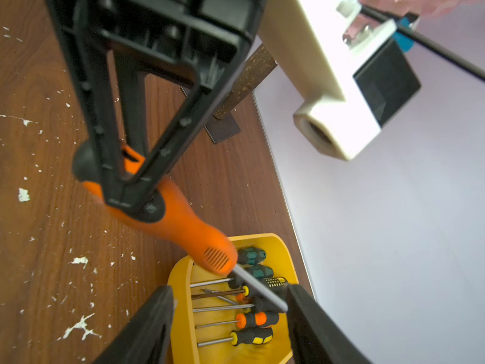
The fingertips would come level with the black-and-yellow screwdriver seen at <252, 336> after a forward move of 12.8 cm.
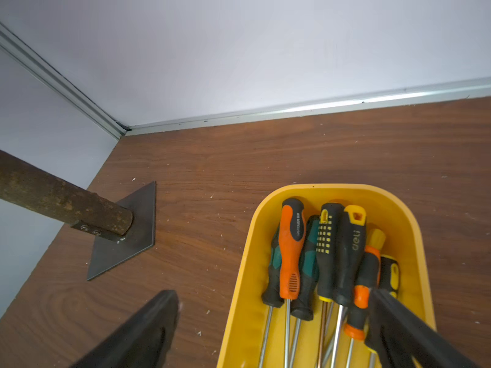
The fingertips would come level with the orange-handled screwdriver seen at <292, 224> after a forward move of 12.7 cm.
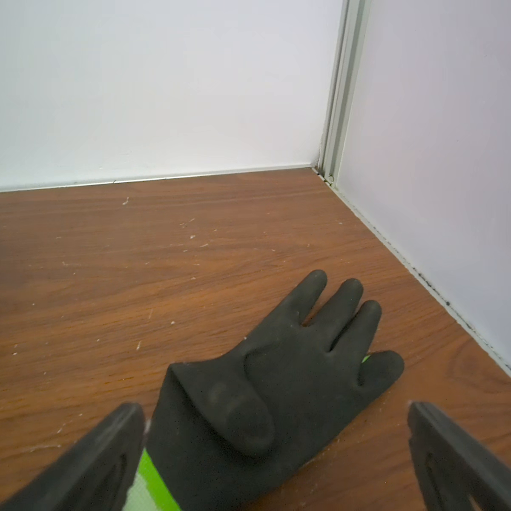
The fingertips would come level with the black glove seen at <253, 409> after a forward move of 5.4 cm.
